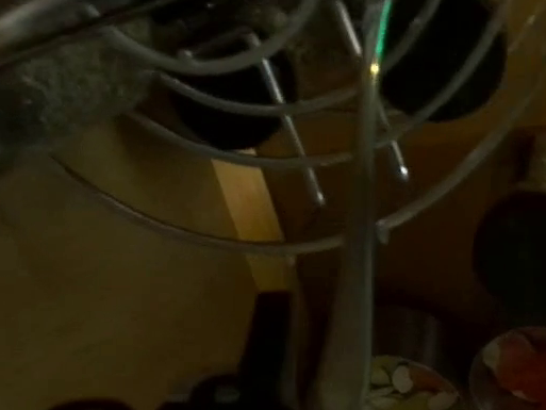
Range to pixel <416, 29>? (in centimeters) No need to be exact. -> 20 cm
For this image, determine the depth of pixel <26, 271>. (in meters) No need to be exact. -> 0.26 m
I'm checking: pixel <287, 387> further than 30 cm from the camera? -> no
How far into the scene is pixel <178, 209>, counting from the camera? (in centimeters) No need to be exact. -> 33 cm
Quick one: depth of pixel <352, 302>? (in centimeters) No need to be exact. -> 20 cm
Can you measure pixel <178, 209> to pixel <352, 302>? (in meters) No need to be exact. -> 0.15 m
